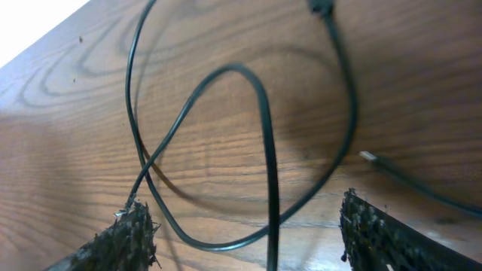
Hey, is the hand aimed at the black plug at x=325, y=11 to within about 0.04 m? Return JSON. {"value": false}
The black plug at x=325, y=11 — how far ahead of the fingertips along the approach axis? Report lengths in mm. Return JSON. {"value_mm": 113}
